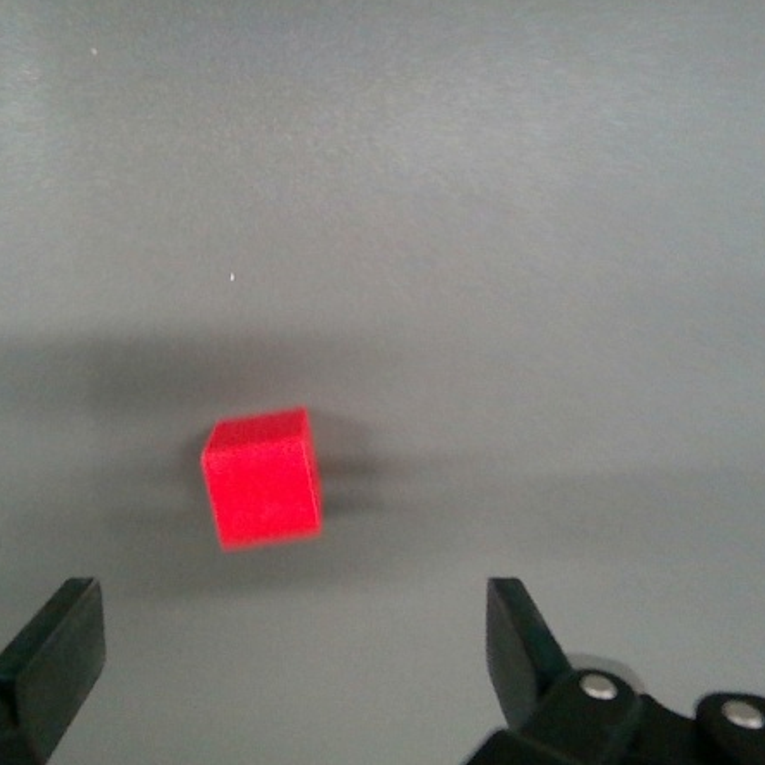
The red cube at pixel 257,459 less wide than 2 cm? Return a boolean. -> False
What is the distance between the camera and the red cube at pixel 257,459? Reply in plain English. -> The red cube at pixel 257,459 has a depth from the camera of 21.6 cm.
